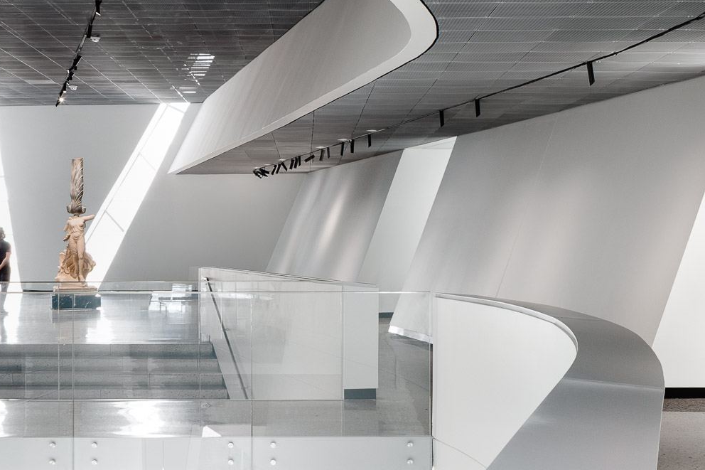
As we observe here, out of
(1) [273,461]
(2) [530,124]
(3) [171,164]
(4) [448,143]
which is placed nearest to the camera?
(1) [273,461]

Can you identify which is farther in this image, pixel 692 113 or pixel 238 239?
pixel 238 239

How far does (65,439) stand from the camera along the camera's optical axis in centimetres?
699

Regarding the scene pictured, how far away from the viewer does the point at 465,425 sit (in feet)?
19.4

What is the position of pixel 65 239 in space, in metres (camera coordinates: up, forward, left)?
(-0.09, 14.80, 4.84)

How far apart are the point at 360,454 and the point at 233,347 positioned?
4.67 feet

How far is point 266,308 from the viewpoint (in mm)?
7287

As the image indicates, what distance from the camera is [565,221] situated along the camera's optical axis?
9.90 metres

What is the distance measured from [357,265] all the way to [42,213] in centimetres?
828

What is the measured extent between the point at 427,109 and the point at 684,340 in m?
4.34

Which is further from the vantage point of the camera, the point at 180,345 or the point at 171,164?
the point at 171,164

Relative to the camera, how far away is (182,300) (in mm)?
8115

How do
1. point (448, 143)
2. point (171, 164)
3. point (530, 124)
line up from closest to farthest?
1. point (530, 124)
2. point (448, 143)
3. point (171, 164)

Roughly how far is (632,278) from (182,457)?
454 cm

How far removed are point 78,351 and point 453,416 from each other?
10.4 feet

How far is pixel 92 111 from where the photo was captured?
20236 millimetres

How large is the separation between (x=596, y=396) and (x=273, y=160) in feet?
51.4

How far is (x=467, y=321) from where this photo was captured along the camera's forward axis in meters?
5.95

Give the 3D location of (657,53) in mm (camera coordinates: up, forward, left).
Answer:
(1538, 7103, -2587)

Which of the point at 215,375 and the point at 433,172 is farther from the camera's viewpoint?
the point at 433,172

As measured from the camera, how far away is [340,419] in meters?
6.89

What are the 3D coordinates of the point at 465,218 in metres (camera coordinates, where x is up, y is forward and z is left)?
(0.25, 12.87, -1.71)

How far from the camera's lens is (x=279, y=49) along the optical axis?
12052 millimetres
